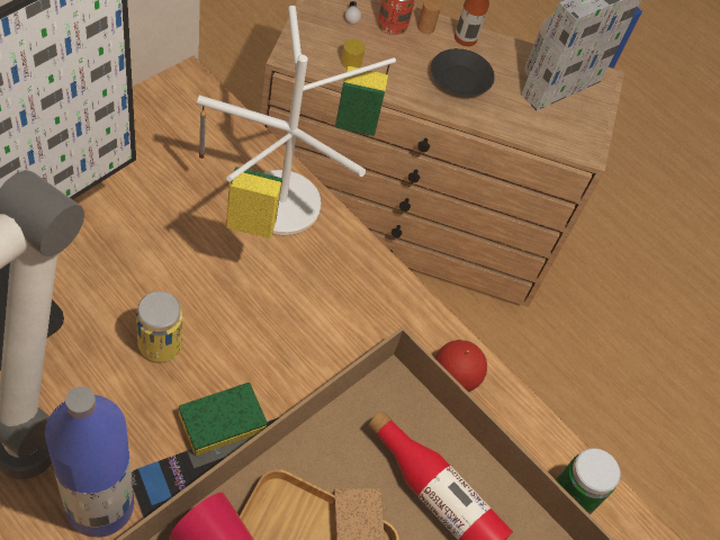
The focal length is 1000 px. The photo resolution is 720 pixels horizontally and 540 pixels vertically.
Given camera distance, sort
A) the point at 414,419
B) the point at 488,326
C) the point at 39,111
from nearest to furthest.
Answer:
the point at 39,111, the point at 414,419, the point at 488,326

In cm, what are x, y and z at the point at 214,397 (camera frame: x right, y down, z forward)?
(-19.9, 17.4, 136.5)

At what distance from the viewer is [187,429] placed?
1335 mm

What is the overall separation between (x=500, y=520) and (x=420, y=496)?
0.107 meters

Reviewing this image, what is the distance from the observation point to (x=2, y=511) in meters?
1.265

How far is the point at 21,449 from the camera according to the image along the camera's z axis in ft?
3.980

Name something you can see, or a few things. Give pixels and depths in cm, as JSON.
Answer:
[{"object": "sponge", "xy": [222, 419], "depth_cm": 134.9}, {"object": "jar", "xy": [159, 326], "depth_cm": 133.2}]

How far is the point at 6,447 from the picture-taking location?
1255 millimetres

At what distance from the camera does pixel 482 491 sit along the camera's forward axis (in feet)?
4.523

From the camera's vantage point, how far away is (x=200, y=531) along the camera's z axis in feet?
3.960

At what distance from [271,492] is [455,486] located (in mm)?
242

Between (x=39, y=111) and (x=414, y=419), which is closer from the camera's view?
(x=39, y=111)

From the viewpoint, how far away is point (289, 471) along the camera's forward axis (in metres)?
1.351

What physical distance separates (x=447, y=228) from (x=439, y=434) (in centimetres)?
111.1

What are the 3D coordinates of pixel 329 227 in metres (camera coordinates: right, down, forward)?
(-0.049, -0.067, 1.586)

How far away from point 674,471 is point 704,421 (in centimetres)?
17.5

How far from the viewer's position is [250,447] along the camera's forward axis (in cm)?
129.7
